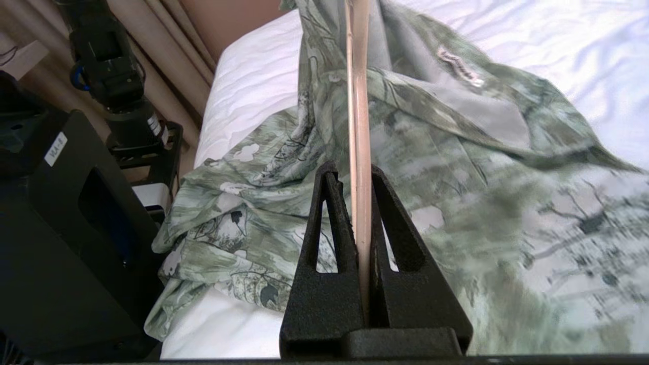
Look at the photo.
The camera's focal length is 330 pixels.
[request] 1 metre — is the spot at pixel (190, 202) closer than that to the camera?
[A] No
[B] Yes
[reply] [B]
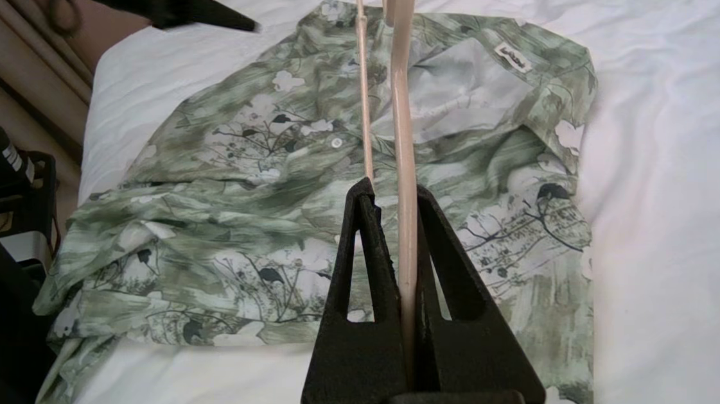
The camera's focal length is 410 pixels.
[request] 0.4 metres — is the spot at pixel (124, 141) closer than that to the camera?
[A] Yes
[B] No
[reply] [B]
